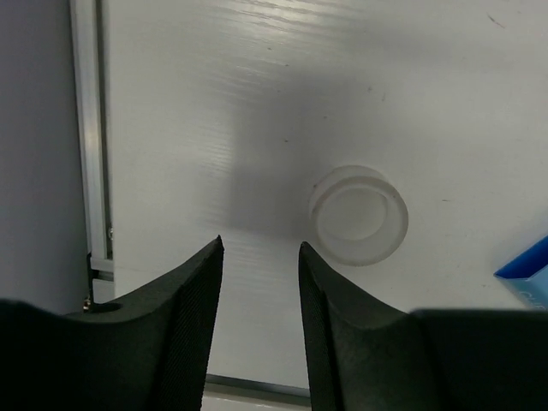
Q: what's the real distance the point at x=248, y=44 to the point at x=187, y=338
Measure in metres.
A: roughly 0.130 m
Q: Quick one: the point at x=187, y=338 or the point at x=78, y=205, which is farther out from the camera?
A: My answer is the point at x=78, y=205.
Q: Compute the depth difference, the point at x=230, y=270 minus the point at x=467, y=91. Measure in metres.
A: By about 0.047 m.
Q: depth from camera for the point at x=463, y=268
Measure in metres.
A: Depth: 0.198 m.
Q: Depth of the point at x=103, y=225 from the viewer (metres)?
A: 0.209 m, roughly.
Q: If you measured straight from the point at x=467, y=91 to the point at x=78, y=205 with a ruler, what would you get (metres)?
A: 0.231 m or so.
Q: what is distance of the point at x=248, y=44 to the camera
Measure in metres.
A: 0.156 m.
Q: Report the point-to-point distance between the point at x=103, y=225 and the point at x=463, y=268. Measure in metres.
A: It comes to 0.222 m.
